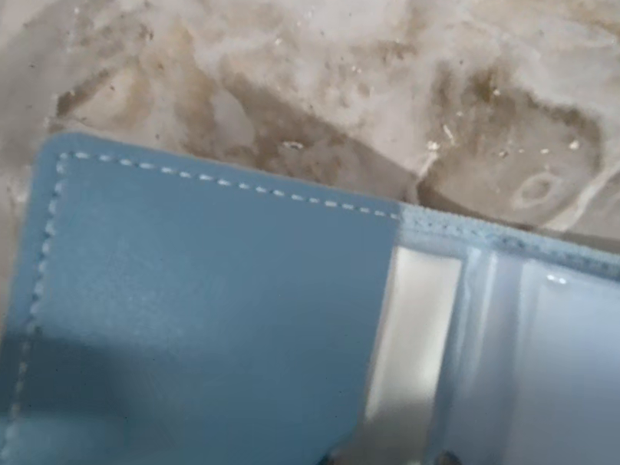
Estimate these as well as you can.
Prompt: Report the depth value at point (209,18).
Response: It's 114 millimetres away.

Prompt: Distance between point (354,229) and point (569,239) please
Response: Looks like 40 millimetres.

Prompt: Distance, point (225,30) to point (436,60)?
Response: Roughly 46 millimetres.

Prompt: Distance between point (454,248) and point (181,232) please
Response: ~46 millimetres

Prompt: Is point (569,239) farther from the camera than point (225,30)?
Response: no

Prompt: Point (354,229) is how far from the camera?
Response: Somewhere near 90 millimetres.

